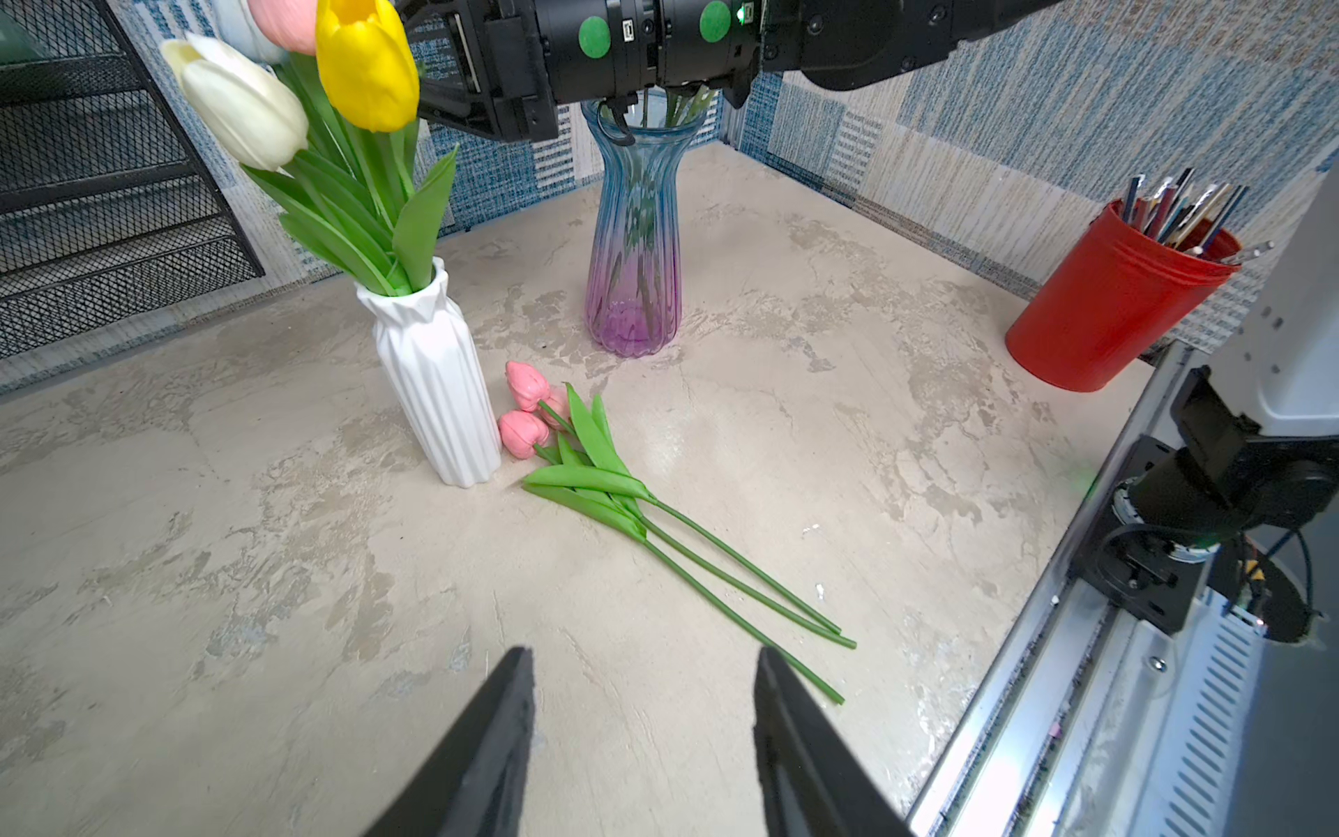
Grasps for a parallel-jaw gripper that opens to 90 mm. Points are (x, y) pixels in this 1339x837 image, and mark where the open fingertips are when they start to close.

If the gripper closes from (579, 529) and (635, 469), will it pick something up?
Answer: Yes

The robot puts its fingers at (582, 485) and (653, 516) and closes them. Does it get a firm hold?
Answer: No

